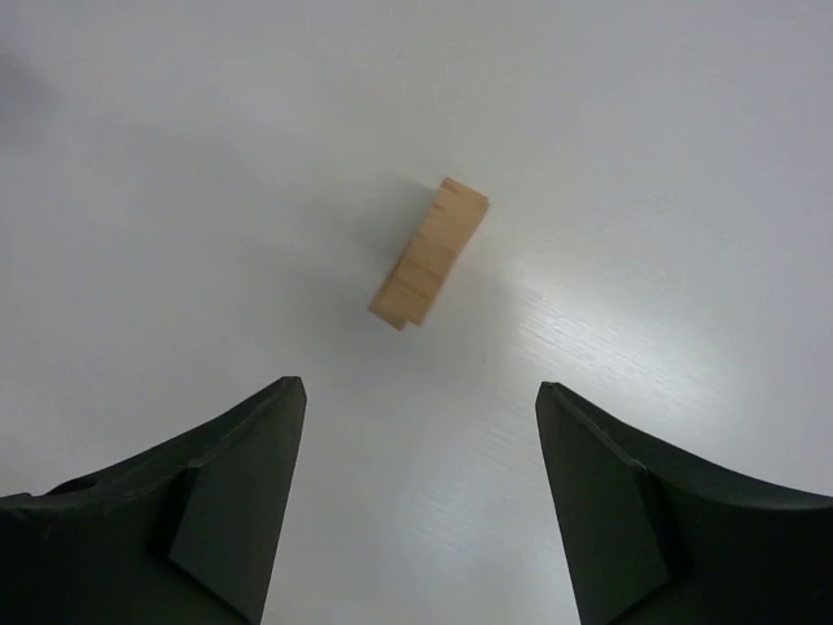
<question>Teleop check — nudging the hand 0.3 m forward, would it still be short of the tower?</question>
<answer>Nope</answer>
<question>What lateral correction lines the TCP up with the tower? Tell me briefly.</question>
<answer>About 0.006 m to the right, I think.</answer>
